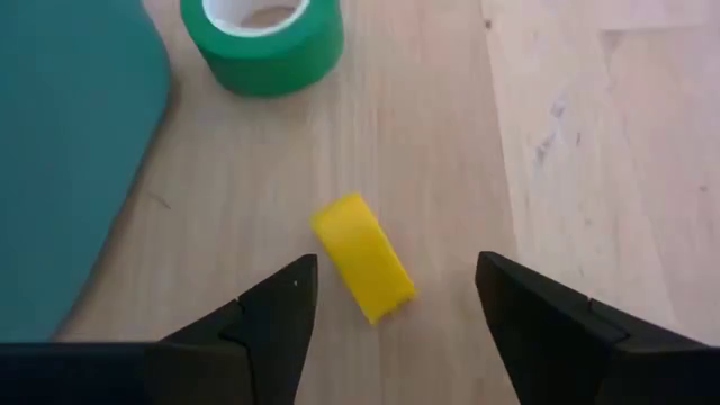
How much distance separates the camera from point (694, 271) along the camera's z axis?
11.9 centimetres

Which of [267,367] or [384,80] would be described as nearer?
[267,367]

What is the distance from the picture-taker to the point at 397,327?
11.8 cm

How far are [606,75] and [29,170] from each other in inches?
7.91

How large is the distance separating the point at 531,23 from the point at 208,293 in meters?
0.17

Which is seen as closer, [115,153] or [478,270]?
[478,270]

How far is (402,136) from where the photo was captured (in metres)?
0.14

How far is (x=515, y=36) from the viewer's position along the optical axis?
156 mm

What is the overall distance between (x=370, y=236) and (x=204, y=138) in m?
0.09

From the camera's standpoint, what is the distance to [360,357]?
0.12m

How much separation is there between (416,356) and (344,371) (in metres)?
0.02

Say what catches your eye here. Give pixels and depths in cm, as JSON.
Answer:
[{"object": "small yellow block", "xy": [360, 271], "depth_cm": 10.7}, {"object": "green tape", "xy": [262, 41], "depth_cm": 13.3}]

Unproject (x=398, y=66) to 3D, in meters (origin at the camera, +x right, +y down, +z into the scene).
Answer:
(0.016, -0.059, 0.154)

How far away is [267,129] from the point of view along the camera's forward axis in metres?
0.15

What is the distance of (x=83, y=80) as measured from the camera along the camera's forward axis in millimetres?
107

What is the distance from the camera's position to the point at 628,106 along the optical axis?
141 millimetres

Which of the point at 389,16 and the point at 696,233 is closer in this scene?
the point at 696,233

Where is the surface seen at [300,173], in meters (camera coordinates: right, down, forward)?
(-0.023, -0.012, 0.140)
